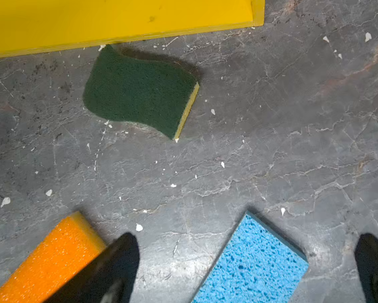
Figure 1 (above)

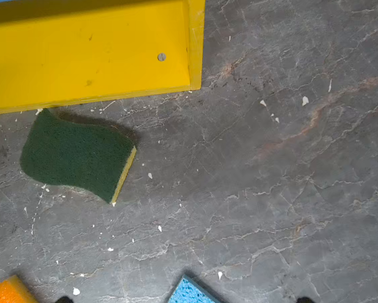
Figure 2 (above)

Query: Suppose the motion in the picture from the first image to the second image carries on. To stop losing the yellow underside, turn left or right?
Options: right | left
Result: left
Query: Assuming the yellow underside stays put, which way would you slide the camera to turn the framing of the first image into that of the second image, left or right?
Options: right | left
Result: right
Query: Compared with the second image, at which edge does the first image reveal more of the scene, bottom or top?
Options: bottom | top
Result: bottom
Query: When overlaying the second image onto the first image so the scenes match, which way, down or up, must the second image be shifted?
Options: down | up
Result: up
